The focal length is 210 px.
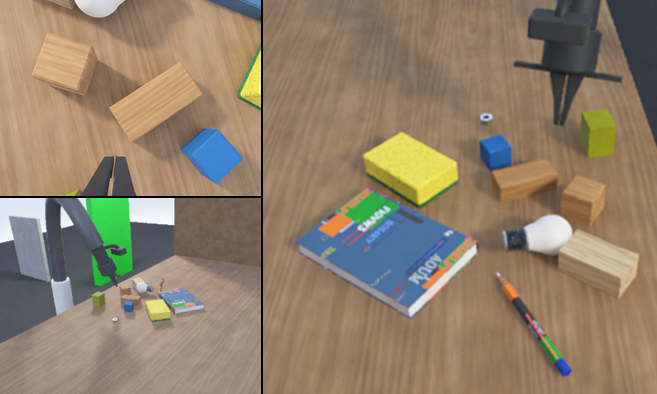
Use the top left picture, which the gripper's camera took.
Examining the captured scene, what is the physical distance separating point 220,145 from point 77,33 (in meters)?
0.169

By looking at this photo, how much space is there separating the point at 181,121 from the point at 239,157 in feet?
0.189

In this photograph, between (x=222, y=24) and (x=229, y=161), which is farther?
(x=222, y=24)

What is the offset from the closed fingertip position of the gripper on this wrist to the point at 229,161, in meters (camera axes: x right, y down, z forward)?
(0.091, 0.016, 0.047)

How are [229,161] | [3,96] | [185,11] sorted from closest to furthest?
[229,161] → [3,96] → [185,11]

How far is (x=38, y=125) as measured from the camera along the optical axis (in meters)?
0.195

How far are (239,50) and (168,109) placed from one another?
0.108m

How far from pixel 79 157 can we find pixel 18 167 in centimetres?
5.6

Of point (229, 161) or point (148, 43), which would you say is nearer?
point (229, 161)

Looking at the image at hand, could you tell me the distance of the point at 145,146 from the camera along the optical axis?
199 mm

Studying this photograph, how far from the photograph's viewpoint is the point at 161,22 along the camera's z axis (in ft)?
0.703

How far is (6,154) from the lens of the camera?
191 mm

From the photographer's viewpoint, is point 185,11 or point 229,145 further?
point 185,11

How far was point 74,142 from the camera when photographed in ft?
0.642

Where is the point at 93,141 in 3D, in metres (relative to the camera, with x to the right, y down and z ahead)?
(-0.036, 0.041, 0.197)

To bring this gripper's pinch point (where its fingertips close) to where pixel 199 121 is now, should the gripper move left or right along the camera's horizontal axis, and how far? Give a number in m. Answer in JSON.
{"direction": "right", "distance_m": 0.077}

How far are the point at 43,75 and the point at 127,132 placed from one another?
0.268 ft

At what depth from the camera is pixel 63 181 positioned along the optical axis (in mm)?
191

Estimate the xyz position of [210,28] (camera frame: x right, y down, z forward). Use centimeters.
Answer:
(8.3, -7.3, 21.7)

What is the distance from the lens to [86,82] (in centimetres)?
18.6

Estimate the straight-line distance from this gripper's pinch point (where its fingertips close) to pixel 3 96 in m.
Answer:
0.138

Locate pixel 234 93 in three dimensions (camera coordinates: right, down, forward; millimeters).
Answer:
(106, -5, 210)

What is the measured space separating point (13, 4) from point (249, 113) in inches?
10.29

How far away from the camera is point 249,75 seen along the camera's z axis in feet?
0.668

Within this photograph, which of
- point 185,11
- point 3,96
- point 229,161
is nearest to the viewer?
point 229,161

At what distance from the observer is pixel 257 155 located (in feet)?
0.671
